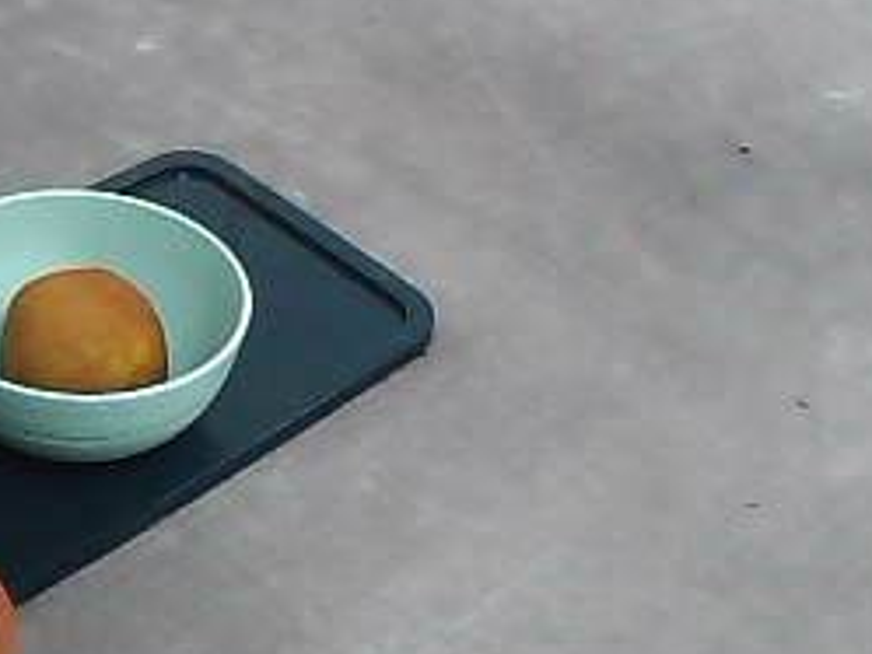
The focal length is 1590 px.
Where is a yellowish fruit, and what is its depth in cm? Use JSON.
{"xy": [85, 330], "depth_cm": 56.8}
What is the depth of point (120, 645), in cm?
53.2
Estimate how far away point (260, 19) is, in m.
0.845
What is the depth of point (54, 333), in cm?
56.7
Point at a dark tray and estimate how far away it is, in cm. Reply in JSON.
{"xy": [313, 320], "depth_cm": 66.8}
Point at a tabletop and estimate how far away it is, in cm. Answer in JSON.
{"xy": [698, 264], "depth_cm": 74.8}
